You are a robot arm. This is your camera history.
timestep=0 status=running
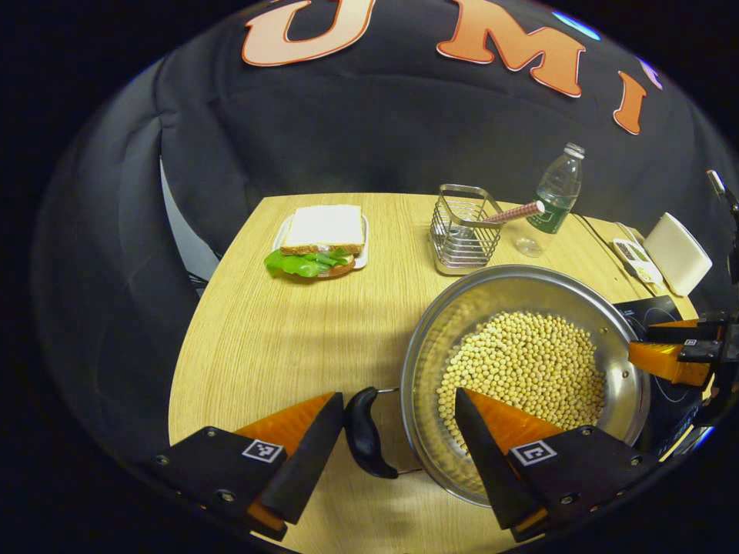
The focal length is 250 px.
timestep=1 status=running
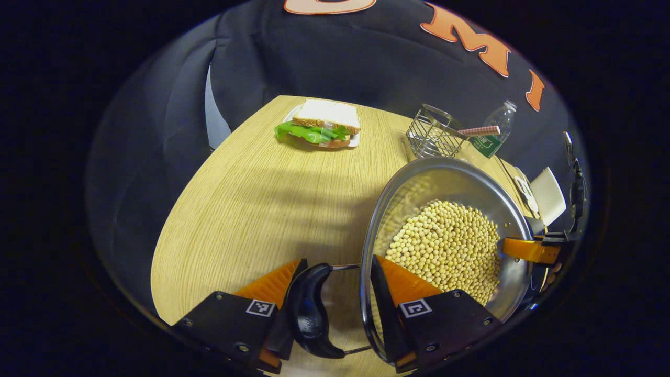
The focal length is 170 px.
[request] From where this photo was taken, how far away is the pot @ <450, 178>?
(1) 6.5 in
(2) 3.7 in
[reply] (1)
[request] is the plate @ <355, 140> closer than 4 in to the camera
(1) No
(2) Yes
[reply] (1)
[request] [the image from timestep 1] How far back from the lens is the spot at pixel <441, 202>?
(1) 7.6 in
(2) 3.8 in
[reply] (1)
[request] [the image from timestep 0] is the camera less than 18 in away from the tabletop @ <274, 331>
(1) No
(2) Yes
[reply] (2)
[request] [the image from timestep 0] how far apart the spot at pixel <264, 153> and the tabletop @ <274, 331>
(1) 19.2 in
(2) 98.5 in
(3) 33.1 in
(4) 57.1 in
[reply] (1)
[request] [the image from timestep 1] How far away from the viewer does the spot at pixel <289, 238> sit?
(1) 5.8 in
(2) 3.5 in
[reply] (1)
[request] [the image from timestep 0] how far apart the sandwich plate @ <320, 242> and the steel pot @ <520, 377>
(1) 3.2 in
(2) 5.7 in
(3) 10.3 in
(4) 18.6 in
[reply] (3)
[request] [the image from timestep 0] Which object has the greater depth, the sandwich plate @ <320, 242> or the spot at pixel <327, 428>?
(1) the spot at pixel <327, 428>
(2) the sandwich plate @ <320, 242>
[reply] (2)
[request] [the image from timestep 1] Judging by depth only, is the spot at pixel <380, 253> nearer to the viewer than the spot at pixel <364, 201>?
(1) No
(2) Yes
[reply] (2)
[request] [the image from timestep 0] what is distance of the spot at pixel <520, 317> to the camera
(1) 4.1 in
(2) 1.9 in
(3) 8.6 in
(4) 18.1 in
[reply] (3)
